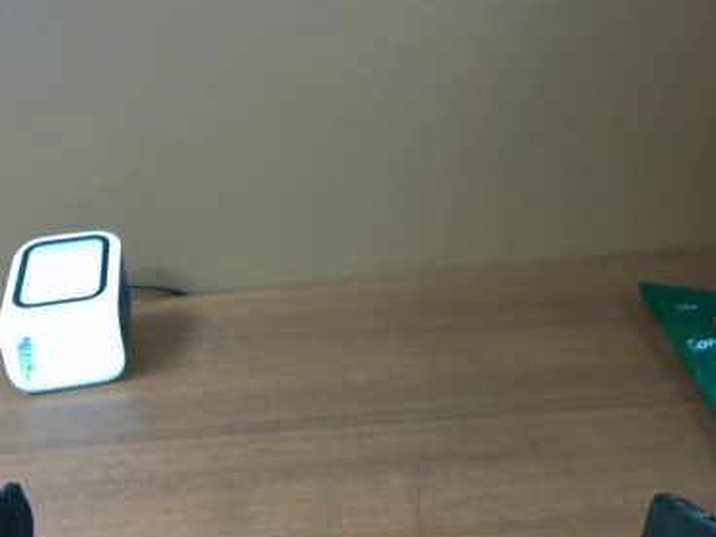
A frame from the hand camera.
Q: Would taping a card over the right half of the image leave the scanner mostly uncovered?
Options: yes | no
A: yes
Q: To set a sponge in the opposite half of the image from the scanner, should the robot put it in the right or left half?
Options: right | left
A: right
